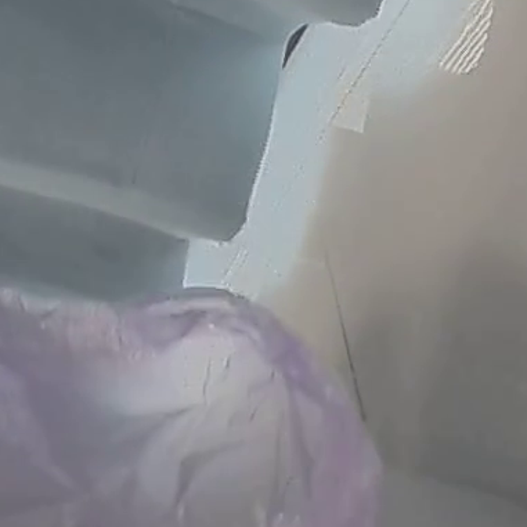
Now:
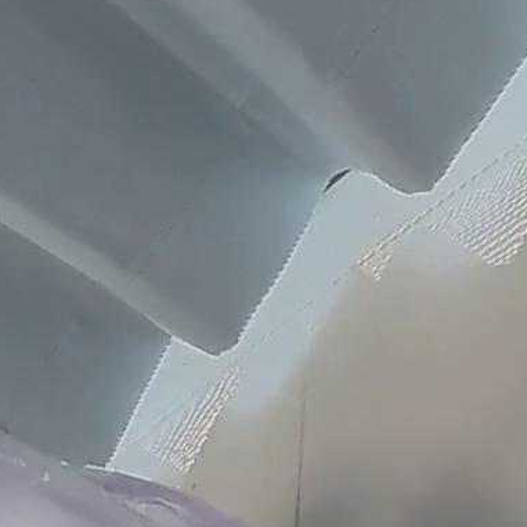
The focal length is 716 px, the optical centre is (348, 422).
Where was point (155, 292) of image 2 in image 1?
[153, 198]
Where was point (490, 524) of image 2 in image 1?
[522, 290]
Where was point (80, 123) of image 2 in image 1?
[35, 65]
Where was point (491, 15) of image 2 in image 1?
out of view
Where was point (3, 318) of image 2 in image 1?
[27, 278]
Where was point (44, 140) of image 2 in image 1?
[7, 91]
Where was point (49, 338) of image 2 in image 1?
[75, 282]
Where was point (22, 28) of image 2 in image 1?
out of view
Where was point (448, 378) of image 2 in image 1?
[449, 176]
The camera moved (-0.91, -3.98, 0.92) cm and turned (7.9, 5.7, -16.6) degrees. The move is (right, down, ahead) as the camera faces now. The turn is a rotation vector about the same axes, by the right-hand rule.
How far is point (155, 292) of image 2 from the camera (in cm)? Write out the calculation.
Same point in image 1: (153, 198)
Lens distortion: too large to triangulate
Estimated depth ≈ 47.9 cm
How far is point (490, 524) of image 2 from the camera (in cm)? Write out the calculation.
Same point in image 1: (522, 290)
Lens distortion: small
With the camera's turn undone = (522, 290) rotated by (-7.9, -5.7, 16.6) degrees = (463, 434)
Shift in y = 434 - 524 = -90 px
Pixels from centre = 434 - 422 = 12 px
Depth = (focal length · move down - pixels from centre · move ahead) / shift = (716 · (-3.98) - 12 · 0.92) / (-90) = (-2849.68 - 11.04) / (-90) = -2860.72 / (-90) = 31.8 cm
